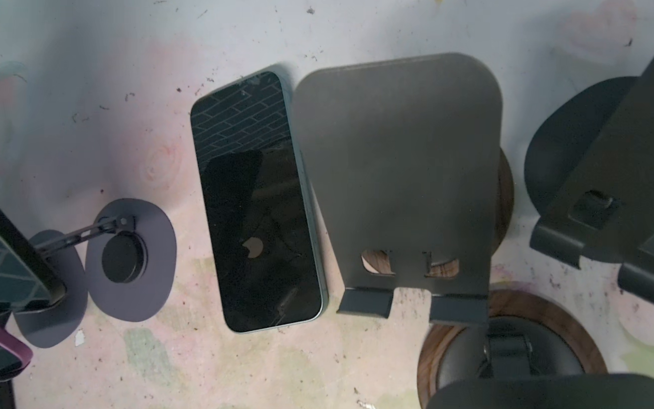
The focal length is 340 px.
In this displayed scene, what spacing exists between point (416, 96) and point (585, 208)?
89mm

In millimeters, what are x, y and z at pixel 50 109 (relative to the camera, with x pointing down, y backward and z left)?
(-69, -314, 220)

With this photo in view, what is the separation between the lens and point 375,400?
0.187 metres

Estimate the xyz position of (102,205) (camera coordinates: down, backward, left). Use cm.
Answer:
(0.3, -28.2, 16.7)

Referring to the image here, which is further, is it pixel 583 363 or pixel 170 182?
pixel 170 182

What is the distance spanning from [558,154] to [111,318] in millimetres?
316

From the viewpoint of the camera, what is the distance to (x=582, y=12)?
171 millimetres

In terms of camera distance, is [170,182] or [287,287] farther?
[170,182]

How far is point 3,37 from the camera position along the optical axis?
0.344 meters

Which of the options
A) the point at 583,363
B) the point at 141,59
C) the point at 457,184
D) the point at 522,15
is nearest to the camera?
the point at 457,184

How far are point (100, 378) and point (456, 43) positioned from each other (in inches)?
12.93

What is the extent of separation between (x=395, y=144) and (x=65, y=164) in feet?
0.969

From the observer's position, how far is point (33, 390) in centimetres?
29.2

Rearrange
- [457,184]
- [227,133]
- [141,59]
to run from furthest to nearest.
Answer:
[141,59], [227,133], [457,184]

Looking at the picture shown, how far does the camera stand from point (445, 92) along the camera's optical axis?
9.8cm

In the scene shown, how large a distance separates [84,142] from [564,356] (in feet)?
1.162

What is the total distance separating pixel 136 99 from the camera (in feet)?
0.919

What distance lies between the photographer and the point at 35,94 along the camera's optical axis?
12.69 inches

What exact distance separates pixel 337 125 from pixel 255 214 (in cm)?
11.9

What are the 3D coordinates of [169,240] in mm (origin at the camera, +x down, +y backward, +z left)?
(26, -255, 109)

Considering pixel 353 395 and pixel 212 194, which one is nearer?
pixel 353 395

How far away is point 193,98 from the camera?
0.855ft

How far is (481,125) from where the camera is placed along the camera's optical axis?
0.099m
